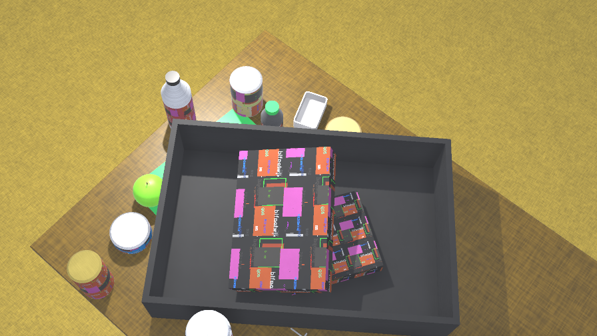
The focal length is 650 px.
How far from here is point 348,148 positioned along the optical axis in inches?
57.01

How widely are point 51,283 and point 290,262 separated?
1.12m

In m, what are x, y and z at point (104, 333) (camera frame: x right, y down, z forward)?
(-0.602, 0.511, 2.025)

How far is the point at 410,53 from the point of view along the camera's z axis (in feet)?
8.36

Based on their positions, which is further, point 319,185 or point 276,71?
point 276,71

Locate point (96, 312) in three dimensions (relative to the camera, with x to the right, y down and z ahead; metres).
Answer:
(-0.633, 0.453, 2.053)

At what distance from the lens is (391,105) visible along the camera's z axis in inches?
95.99

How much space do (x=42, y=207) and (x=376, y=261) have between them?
132.6 cm

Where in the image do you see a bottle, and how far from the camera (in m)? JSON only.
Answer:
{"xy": [177, 98], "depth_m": 1.401}

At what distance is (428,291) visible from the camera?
4.516 feet

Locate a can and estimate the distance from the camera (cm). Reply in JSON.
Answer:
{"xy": [90, 274], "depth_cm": 124.2}

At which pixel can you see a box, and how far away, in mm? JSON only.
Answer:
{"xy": [284, 221], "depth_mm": 1323}

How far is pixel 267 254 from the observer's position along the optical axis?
1.31 meters

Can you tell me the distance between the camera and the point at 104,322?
2.04 metres

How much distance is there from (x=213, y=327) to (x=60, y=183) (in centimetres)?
127.9

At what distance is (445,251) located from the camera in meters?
1.33

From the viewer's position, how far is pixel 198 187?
4.798ft

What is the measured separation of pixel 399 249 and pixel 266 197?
31.5 centimetres

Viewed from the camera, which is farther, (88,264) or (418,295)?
(418,295)

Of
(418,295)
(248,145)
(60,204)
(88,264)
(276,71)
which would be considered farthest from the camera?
(60,204)
